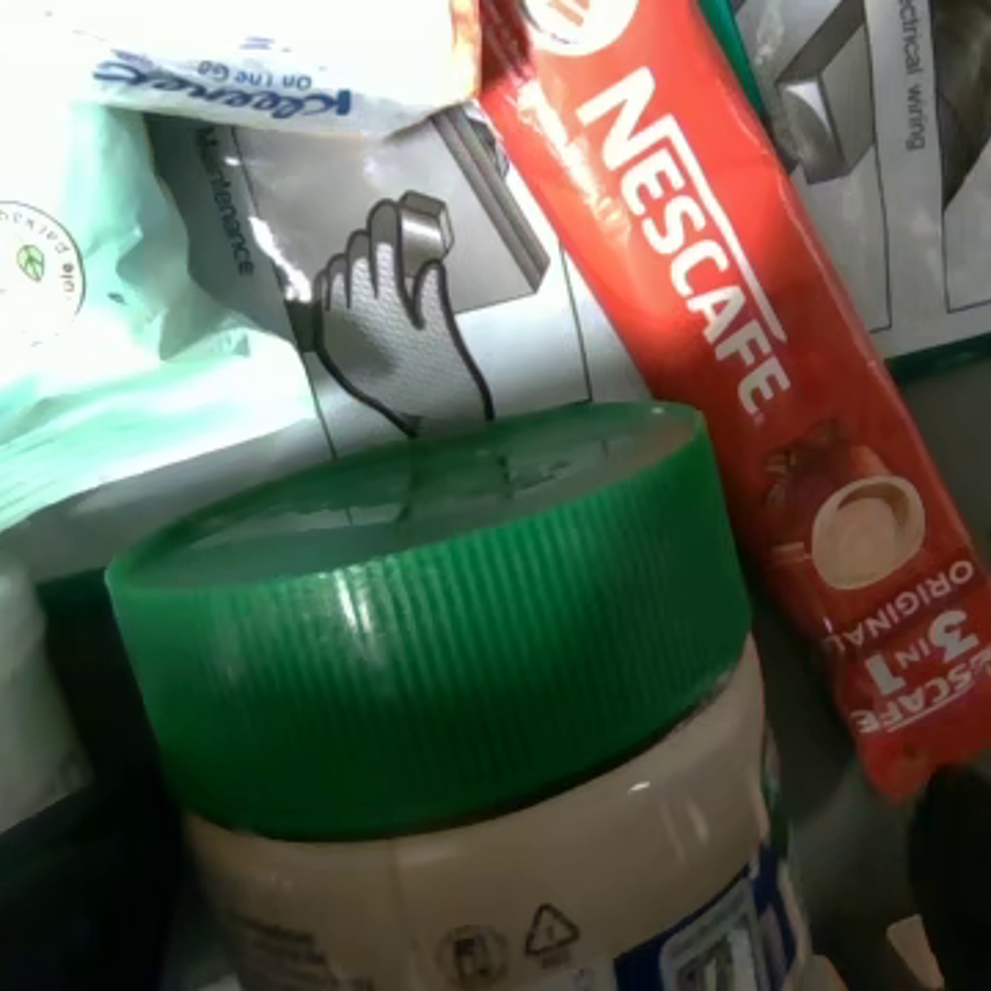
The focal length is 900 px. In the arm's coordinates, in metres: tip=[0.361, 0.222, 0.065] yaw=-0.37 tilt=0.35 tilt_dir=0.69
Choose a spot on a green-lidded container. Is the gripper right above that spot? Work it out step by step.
Green-lidded container: at (439, 620)
Going straight down, the gripper lands at: (536, 812)
Gap right in the image ≈ -0.011 m
Gap up in the image ≈ 0.027 m
Image right, in the arm's axes = (cos(yaw), sin(yaw)) = (cos(-0.37), sin(-0.37)) = (0.932, -0.362)
Image up, in the arm's axes = (-sin(yaw), cos(yaw)) = (0.362, 0.932)
Move = gap right × image right + gap up × image up = -0.011 × (0.932, -0.362) + 0.027 × (0.362, 0.932) = (0.000, 0.029) m
Target = tip + move = (0.361, 0.222) + (0.000, 0.029) = (0.361, 0.251) m
Length of the move = √(0.000² + 0.029²) = 0.029 m
Lined up (within 0.02 m)? 0.029 ≥ 0.02, so no
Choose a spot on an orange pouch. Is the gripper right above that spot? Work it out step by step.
Orange pouch: at (640, 150)
Going straight down, the gripper lands at: (536, 812)
Gap right in the image ≈ 0.017 m
Gap up in the image ≈ 0.073 m
Image right, in the arm's axes = (cos(yaw), sin(yaw)) = (cos(-0.37), sin(-0.37)) = (0.932, -0.362)
Image up, in the arm's axes = (-sin(yaw), cos(yaw)) = (0.362, 0.932)
Move = gap right × image right + gap up × image up = 0.017 × (0.932, -0.362) + 0.073 × (0.362, 0.932) = (0.042, 0.062) m
Target = tip + move = (0.361, 0.222) + (0.042, 0.062) = (0.403, 0.284) m
Length of the move = √(0.042² + 0.062²) = 0.075 m
Lined up (within 0.02 m)? 0.075 ≥ 0.02, so no
